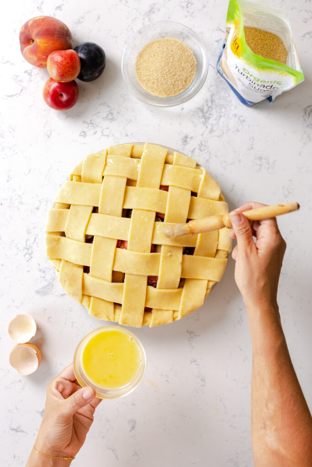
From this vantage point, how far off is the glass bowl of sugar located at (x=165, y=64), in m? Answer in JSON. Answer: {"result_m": 0.793}
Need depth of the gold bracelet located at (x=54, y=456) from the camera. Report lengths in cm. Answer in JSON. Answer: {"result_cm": 73.4}
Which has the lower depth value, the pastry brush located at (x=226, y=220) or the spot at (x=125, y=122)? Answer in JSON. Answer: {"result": "pastry brush located at (x=226, y=220)"}
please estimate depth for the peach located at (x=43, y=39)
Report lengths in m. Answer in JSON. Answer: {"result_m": 0.770}
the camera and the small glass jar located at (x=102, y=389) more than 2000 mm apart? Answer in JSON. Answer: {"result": false}
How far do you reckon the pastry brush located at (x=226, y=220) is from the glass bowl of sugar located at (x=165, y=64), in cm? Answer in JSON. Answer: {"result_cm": 27.1}
